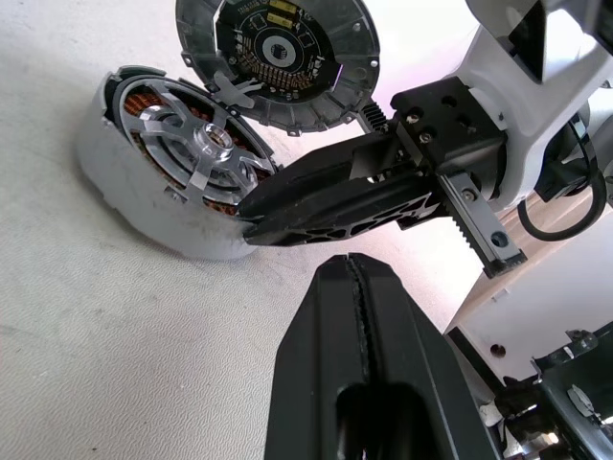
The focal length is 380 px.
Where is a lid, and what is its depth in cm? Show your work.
Pixel: (294, 64)
Edge pixels: (192, 68), (378, 68)
Span in pixels = 378 - 192 = 186 px
True span ≈ 8.9 cm
Depth = focal length * true span / span in pixels = 380 * 8.9 / 186 = 18.2 cm
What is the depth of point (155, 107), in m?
0.167
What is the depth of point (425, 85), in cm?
14.9
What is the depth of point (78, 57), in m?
0.189
